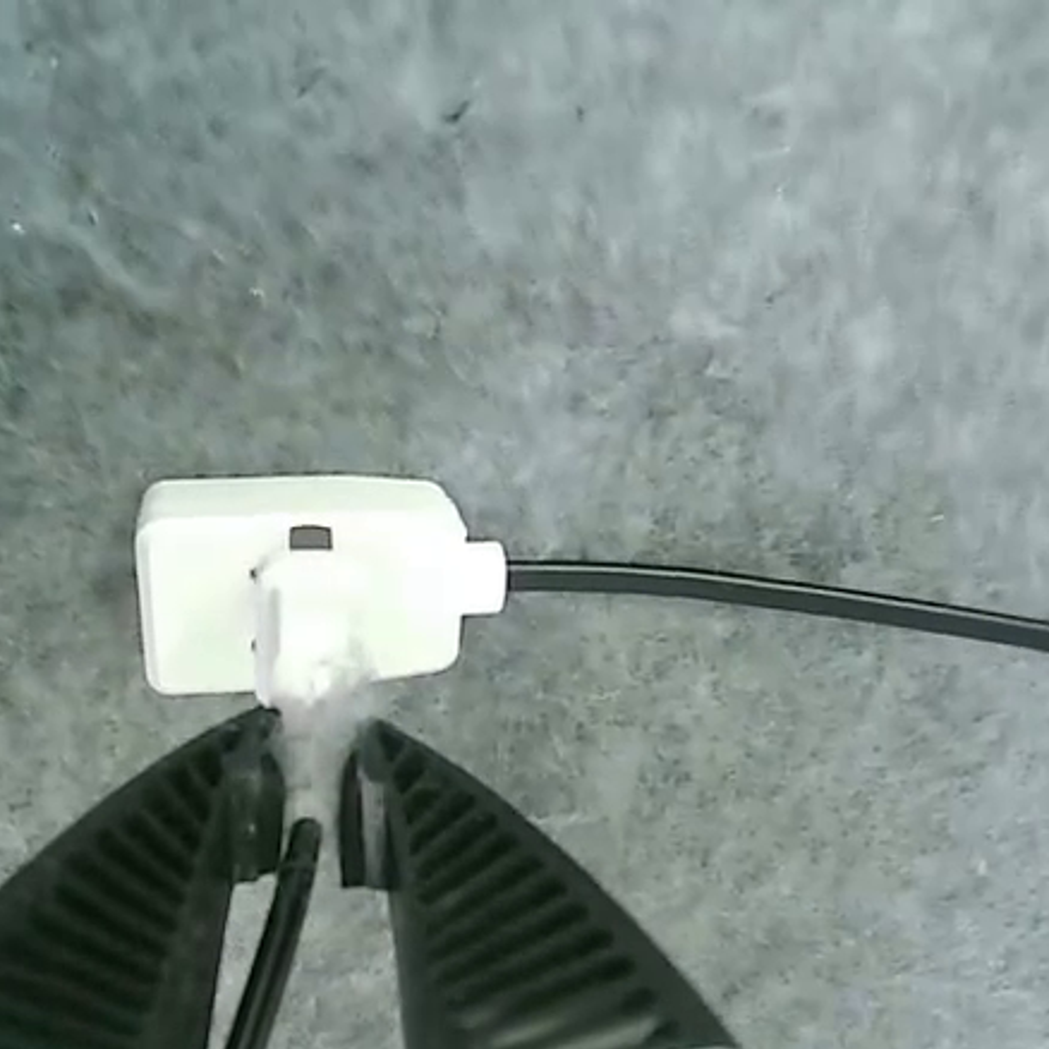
I need the width of the white plug near [286, 585]. Give it in inches. Leave out the unit. -> 2.2
The white plug near [286, 585] — depth? Give it in inches. Leave out the unit. -> 5.7
